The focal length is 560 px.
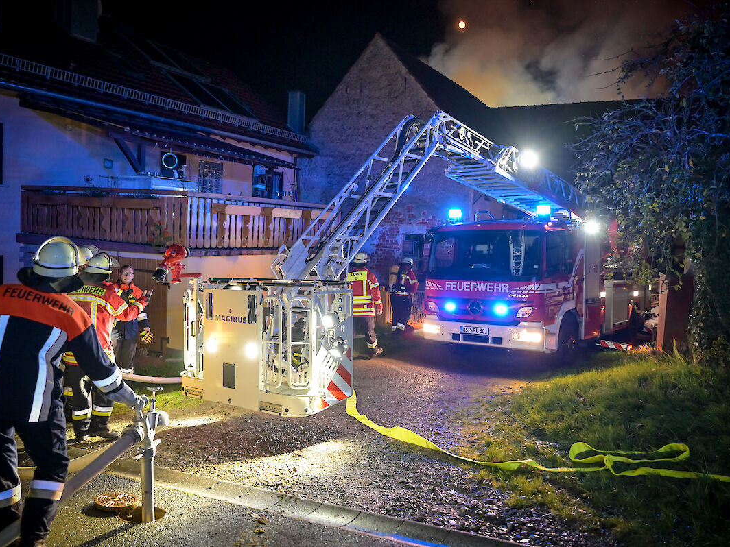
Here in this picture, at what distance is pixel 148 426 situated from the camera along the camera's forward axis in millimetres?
3853

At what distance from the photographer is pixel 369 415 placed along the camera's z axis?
21.6ft

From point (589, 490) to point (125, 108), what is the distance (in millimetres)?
12551

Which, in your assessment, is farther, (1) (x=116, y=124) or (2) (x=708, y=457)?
(1) (x=116, y=124)

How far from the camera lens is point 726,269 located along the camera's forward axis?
22.9ft

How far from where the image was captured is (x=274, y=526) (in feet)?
12.6

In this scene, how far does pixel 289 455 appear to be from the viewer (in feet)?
17.3

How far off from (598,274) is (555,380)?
356 cm

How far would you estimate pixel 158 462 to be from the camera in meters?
5.00

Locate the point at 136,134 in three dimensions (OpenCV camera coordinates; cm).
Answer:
(-511, -311, 1245)

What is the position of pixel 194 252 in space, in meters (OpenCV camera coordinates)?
(-2.85, -0.35, 9.30)

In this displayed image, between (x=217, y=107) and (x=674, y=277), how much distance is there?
13369mm

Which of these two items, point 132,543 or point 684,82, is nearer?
point 132,543

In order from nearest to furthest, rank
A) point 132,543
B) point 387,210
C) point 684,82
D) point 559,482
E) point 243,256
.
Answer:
point 132,543, point 559,482, point 684,82, point 387,210, point 243,256

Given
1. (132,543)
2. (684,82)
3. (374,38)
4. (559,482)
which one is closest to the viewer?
(132,543)

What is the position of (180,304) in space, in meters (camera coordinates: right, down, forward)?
(-3.02, 0.51, 9.09)

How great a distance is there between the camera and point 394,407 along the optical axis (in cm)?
694

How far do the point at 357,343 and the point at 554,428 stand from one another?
5411 millimetres

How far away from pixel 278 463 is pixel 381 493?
112cm

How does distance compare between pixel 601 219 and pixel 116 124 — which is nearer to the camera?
pixel 601 219

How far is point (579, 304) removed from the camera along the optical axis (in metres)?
9.74

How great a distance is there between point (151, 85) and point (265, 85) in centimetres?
945

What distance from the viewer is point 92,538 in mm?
3658
